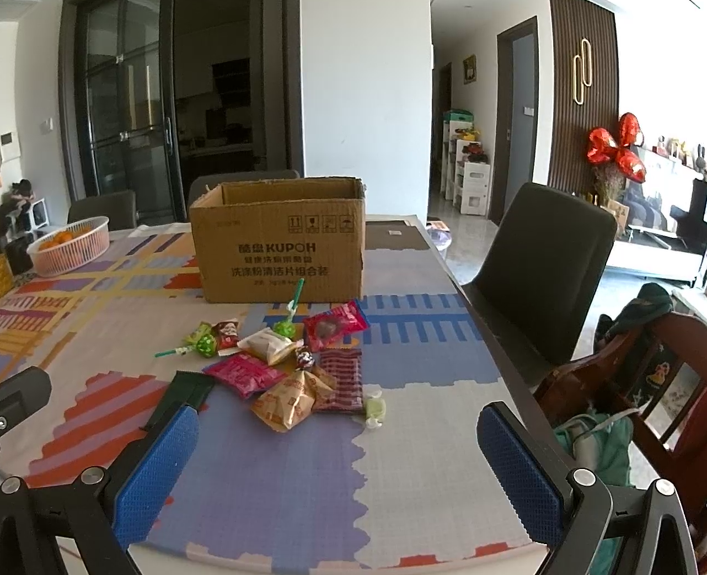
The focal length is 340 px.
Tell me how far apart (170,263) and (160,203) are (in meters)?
1.450

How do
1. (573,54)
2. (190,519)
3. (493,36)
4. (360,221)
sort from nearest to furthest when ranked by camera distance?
(190,519) → (360,221) → (573,54) → (493,36)

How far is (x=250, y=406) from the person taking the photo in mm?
285

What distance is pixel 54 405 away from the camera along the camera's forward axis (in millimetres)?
265

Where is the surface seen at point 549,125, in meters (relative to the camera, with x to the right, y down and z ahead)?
(1.516, -1.259, 2.096)

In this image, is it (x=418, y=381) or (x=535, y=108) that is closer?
(x=418, y=381)

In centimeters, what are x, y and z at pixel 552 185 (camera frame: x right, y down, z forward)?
(155.5, -80.7, 223.9)

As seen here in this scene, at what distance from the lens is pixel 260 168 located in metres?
1.771

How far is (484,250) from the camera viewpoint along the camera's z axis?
274.4cm

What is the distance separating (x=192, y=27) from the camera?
1465mm

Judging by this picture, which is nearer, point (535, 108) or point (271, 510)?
point (271, 510)

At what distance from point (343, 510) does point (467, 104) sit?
184.54 inches

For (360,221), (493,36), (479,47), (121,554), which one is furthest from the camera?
(479,47)

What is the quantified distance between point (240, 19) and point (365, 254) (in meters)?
1.891

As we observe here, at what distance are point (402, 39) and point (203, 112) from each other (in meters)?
2.946

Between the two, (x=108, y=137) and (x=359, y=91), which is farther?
(x=108, y=137)

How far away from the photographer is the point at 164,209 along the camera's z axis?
177.4 cm

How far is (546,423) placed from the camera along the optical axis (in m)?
0.274

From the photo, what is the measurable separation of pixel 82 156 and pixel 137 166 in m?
0.455

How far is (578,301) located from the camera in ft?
2.020

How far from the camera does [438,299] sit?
1.610 ft

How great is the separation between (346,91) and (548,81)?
5.831 feet

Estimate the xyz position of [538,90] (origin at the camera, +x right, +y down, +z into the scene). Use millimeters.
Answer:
(1522, -1619, 2135)
